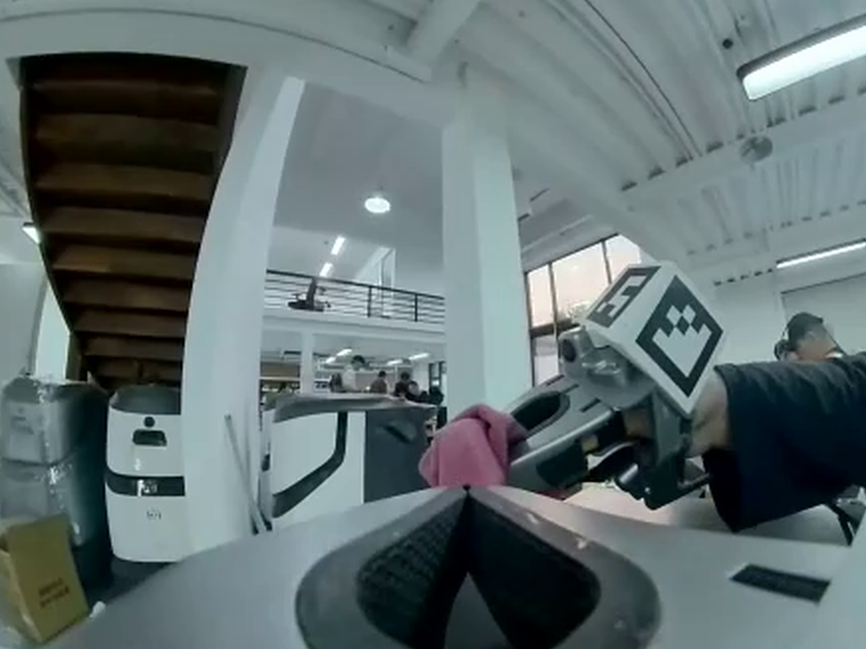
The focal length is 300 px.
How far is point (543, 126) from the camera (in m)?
1.536
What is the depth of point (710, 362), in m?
0.158
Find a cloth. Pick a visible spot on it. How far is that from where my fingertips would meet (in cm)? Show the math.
Where the fingertips would meet: at (483, 479), depth ≈ 11.0 cm
Cloth: at (471, 445), depth ≈ 16.5 cm
Forward = object depth - fingertip depth = 16.5 - 11.0 = 5.5 cm
Right of the fingertips ≈ -0.3 cm
Down from the fingertips ≈ 0.6 cm
Straight-line distance = √(forward² + right² + down²) = √(5.5² + (-0.3)² + 0.6²) = 5.5 cm
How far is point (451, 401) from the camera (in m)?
1.165
